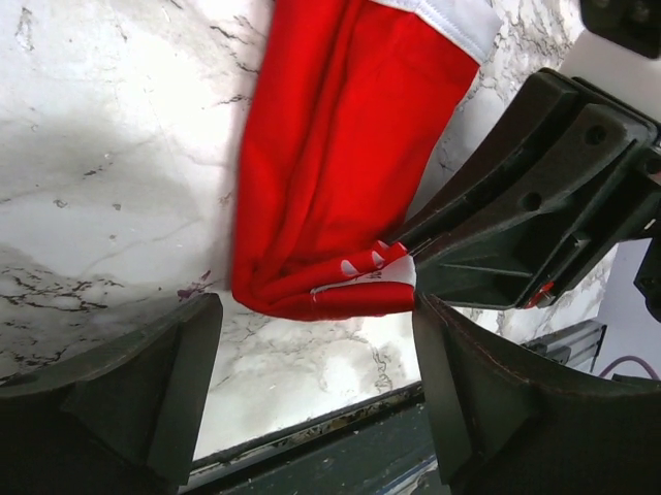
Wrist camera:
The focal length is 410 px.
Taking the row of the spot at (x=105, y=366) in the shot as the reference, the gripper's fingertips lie above it.
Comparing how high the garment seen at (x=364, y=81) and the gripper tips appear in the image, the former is higher.
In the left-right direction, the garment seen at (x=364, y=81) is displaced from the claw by 1.9cm right.
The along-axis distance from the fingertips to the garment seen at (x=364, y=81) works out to 7.2cm.
